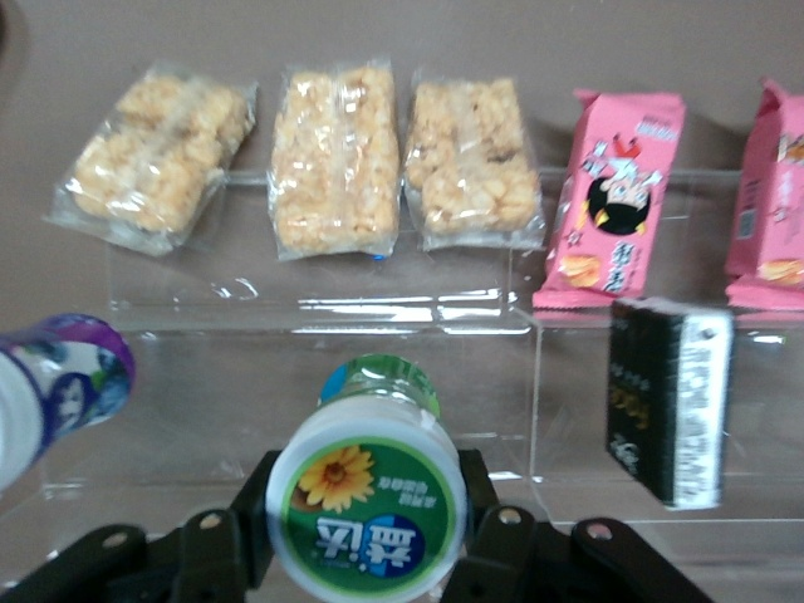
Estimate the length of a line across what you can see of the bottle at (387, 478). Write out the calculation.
True size ≈ 5.0 cm
Edges: (269, 478), (461, 478)
Apparent size = 461 - 269 = 192 px
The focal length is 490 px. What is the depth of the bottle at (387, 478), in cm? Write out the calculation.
Depth = focal length * true size / apparent size = 490 * 5.0 / 192 = 12.8 cm
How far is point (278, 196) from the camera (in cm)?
26.7
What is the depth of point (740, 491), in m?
0.33
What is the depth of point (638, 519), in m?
0.33
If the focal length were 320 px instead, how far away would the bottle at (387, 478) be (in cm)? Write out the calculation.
Depth = focal length * true size / apparent size = 320 * 5.0 / 192 = 8.3 cm
